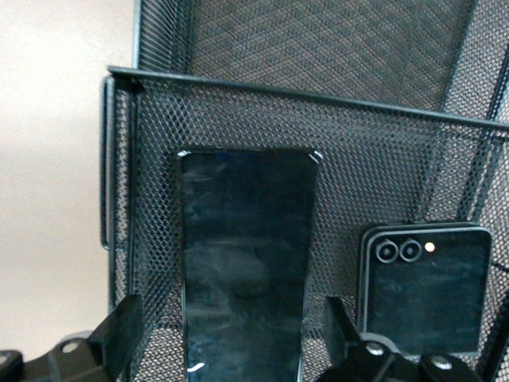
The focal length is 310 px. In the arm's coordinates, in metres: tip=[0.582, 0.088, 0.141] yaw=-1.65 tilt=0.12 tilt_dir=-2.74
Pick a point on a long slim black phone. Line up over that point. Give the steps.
Long slim black phone: at (247, 270)
Where the gripper would land: (236, 298)
Offset right in the image ≈ 0.007 m
Offset up in the image ≈ 0.017 m
Image right, in the arm's axes = (cos(yaw), sin(yaw)) = (cos(-1.65), sin(-1.65)) = (-0.079, -0.997)
Image up, in the arm's axes = (-sin(yaw), cos(yaw)) = (0.997, -0.079)
Move = offset right · image right + offset up · image up = 0.007 · (-0.079, -0.997) + 0.017 · (0.997, -0.079) = (0.016, -0.008) m
New position = tip + move = (0.582, 0.088) + (0.016, -0.008) = (0.598, 0.080) m
Distance to move = √(0.016² + (-0.008)²) = 0.018 m
Lined up already (within 0.02 m)? 0.018 < 0.02, so yes
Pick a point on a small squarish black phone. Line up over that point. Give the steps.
Small squarish black phone: at (426, 290)
Where the gripper would land: (236, 298)
Offset right in the image ≈ 0.110 m
Offset up in the image ≈ -0.001 m
Image right, in the arm's axes = (cos(yaw), sin(yaw)) = (cos(-1.65), sin(-1.65)) = (-0.079, -0.997)
Image up, in the arm's axes = (-sin(yaw), cos(yaw)) = (0.997, -0.079)
Move = offset right · image right + offset up · image up = 0.110 · (-0.079, -0.997) + (-0.001) · (0.997, -0.079) = (-0.010, -0.110) m
New position = tip + move = (0.582, 0.088) + (-0.010, -0.110) = (0.572, -0.022) m
Distance to move = √((-0.010)² + (-0.110)²) = 0.110 m
Lined up already (within 0.02 m)? 0.110 ≥ 0.02, so no
